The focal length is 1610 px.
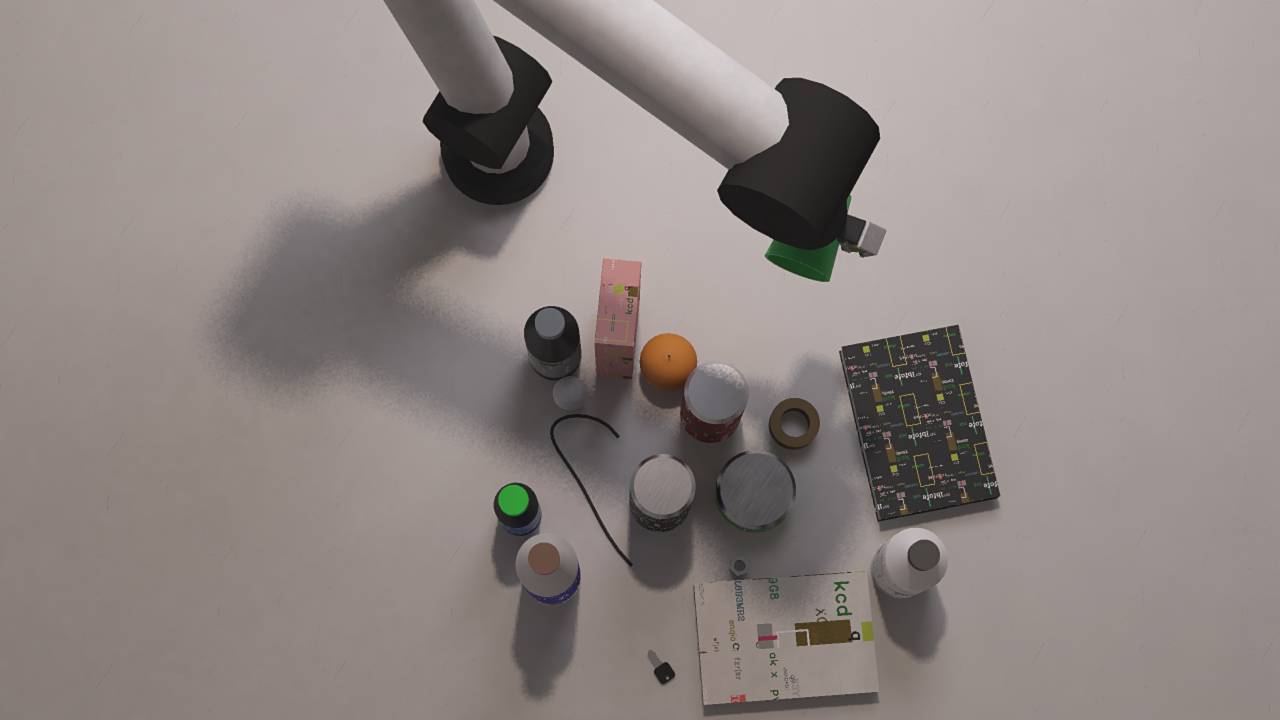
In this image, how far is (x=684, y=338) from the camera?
5.696 ft

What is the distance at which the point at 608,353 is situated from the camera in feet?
5.41

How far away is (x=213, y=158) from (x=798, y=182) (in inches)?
32.54

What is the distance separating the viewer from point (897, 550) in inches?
63.54

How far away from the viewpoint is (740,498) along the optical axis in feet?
5.59

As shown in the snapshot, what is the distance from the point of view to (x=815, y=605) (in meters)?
1.70

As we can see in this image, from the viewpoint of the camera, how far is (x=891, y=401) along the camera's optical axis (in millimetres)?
1742

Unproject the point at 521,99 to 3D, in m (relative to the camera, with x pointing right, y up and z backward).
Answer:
(-0.120, 0.265, -1.641)

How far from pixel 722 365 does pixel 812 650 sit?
0.32m

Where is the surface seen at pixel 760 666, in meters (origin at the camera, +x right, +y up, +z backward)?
(0.125, -0.319, -1.681)

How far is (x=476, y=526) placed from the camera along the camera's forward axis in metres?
1.73

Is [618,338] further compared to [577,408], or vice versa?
[577,408]

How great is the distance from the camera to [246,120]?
182.7 centimetres

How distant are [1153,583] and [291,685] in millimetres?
920

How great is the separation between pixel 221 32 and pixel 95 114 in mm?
169

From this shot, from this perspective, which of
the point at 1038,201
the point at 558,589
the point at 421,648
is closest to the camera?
the point at 558,589

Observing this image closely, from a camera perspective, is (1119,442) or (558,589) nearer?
(558,589)
